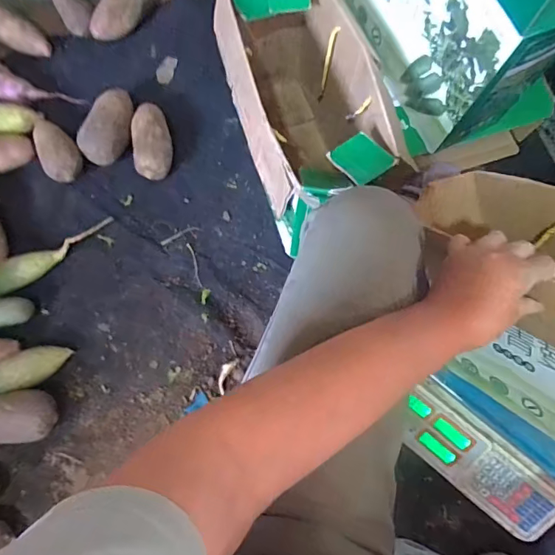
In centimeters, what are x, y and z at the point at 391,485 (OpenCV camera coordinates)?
(10.7, 19.5, 42.1)

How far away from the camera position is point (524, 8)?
473 mm

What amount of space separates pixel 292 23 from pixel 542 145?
522mm

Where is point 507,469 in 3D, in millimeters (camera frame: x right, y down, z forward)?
(335, 280, 653)

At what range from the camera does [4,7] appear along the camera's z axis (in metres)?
0.882

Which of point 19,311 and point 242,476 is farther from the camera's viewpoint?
point 19,311

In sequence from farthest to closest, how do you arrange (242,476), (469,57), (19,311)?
(19,311)
(469,57)
(242,476)

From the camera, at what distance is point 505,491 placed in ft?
2.151

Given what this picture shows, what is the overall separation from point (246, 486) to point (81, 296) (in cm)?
59.8

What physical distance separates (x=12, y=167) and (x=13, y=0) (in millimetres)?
344

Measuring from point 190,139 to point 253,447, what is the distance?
2.375 ft

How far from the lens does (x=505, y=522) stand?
65.0cm

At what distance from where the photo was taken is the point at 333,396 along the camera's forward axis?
301mm

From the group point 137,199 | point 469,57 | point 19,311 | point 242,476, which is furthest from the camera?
point 137,199

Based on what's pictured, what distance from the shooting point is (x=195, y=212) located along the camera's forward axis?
0.831m

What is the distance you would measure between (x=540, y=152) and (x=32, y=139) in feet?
3.084

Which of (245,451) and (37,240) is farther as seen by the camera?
(37,240)

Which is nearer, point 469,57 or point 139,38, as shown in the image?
point 469,57

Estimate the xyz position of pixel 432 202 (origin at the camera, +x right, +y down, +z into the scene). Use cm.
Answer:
(19.5, -9.4, 57.2)

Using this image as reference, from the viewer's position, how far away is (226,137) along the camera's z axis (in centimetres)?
87.9

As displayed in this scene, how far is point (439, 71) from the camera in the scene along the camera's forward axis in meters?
0.639

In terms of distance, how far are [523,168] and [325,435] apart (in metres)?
0.810

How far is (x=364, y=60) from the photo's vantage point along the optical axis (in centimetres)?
63.4
